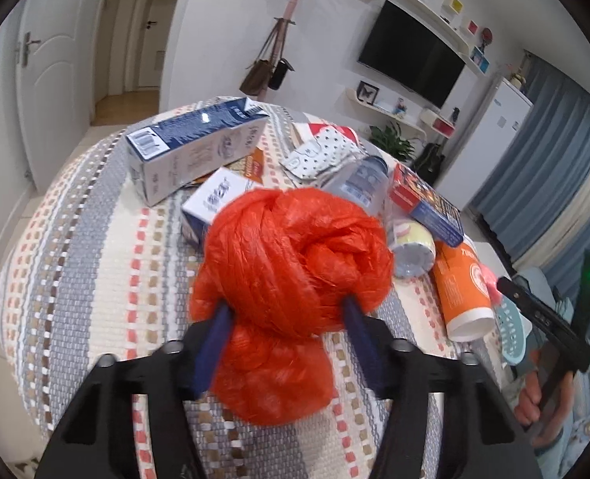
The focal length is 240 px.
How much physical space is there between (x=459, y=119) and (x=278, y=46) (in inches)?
85.60

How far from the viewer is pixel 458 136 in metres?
2.160

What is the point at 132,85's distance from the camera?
2.025m

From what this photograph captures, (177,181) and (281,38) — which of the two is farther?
(281,38)

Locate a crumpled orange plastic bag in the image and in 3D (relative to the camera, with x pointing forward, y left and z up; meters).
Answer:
(289, 279), at (0.095, 0.002, -0.016)

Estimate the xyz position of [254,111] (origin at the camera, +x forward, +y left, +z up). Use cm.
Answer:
(20.4, 3.8, 12.2)

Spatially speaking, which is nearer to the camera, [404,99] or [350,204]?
[350,204]

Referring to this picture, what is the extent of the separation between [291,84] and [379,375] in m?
1.876

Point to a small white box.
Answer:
(215, 205)

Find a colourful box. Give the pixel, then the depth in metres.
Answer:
(426,205), 0.188 metres

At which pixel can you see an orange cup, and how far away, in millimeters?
(461,290), 185 millimeters

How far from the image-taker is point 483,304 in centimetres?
16.5

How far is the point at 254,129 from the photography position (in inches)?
8.35

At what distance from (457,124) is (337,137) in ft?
9.219

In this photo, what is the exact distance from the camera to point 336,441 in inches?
4.35

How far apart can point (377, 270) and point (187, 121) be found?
0.574ft

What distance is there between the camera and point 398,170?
0.694ft

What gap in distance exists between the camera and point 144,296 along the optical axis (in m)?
0.131

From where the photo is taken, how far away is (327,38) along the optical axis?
49.50 inches

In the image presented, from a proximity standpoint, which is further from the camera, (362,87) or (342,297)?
(362,87)

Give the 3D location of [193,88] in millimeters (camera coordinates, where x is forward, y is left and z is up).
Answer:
(1346, 713, 1072)

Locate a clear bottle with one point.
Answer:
(363, 181)

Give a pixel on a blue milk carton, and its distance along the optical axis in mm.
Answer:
(195, 146), 168 mm
